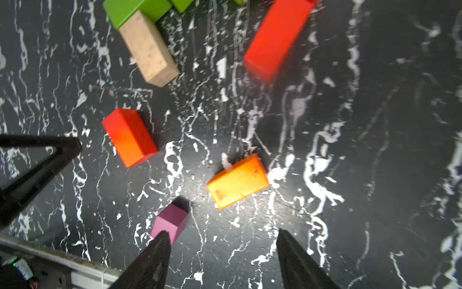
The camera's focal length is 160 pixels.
> For a two-finger grasp, how wide is the beige wooden brick seen at column 145, row 42?
~3.6 centimeters
